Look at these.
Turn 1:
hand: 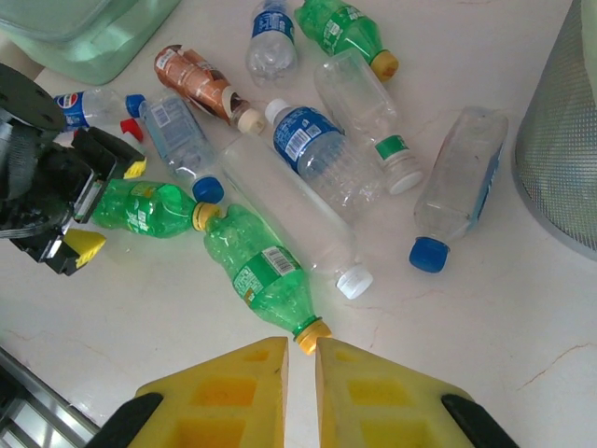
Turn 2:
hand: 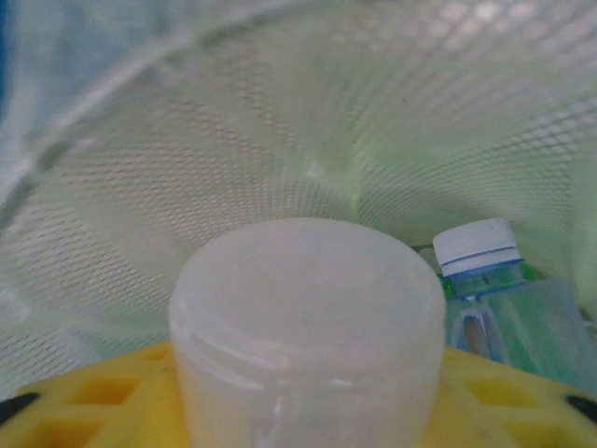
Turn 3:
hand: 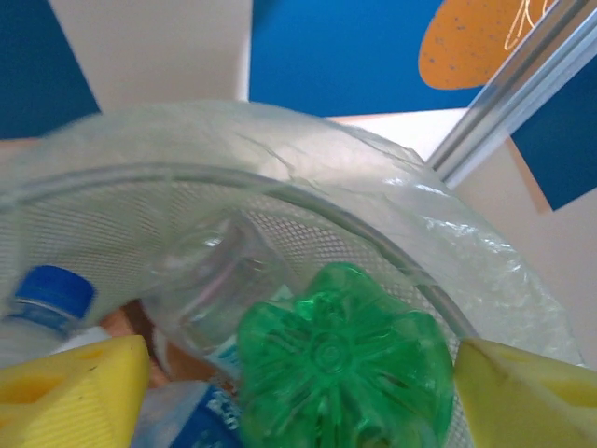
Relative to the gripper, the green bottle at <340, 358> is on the right.
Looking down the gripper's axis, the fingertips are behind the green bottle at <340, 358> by 6 millimeters.
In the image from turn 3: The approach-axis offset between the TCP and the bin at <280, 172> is 67 millimeters.
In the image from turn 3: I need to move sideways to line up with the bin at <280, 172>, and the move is 8 millimeters left.
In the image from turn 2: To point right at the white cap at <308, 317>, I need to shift 1 millimeter right and 30 millimeters up.
